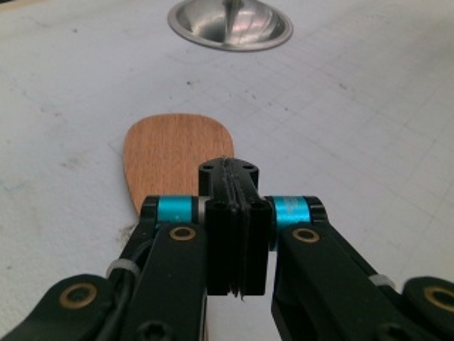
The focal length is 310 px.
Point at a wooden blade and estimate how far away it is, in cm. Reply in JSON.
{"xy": [173, 141], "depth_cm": 21.8}
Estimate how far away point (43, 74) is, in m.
0.274
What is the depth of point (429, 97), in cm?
29.0
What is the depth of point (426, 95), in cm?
29.1
